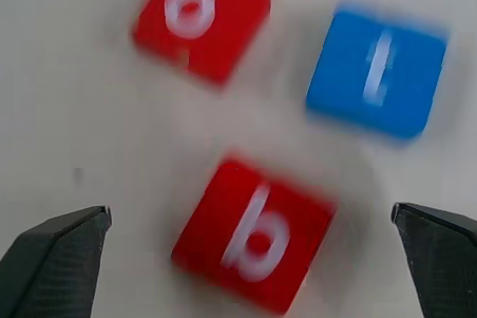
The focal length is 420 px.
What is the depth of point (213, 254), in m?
0.109
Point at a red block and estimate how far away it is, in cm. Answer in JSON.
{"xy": [253, 232], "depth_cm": 10.9}
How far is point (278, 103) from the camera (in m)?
0.131
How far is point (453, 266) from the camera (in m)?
0.077
